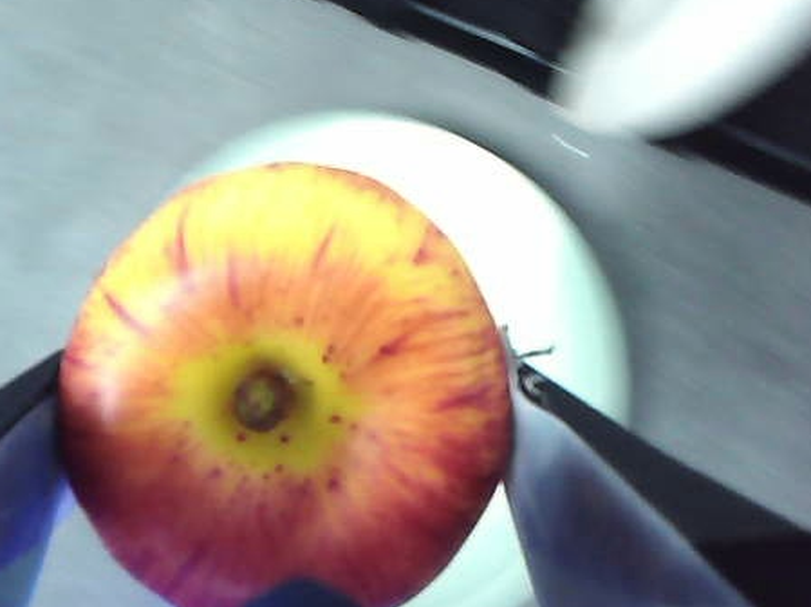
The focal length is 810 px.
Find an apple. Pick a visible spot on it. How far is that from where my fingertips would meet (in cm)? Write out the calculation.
Where the fingertips would meet: pixel (288, 373), depth ~ 13.4 cm
Apple: pixel (284, 409), depth ~ 11.6 cm
Ahead = object depth - fingertip depth = 11.6 - 13.4 = -1.8 cm
Right of the fingertips ~ -0.1 cm
Down from the fingertips ~ 0.2 cm
Straight-line distance = sqrt(ahead**2 + right**2 + down**2) = sqrt((-1.8)**2 + (-0.1)**2 + 0.2**2) = 1.8 cm
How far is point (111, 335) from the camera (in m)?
0.119
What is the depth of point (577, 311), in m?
0.318
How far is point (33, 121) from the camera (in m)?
0.430
